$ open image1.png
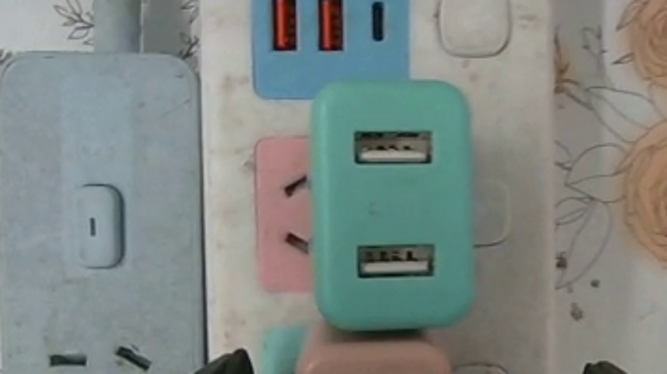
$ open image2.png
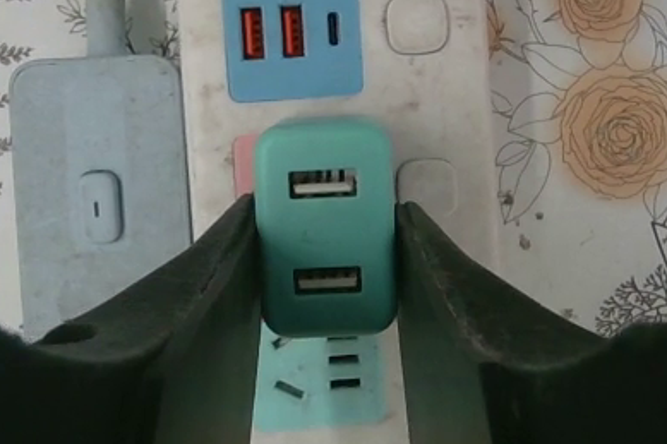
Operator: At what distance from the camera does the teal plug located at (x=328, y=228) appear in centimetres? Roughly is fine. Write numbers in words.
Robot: Twelve centimetres
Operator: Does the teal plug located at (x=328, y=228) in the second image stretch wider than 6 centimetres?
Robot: No
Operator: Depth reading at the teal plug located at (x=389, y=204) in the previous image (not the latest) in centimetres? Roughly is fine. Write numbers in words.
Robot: Twelve centimetres
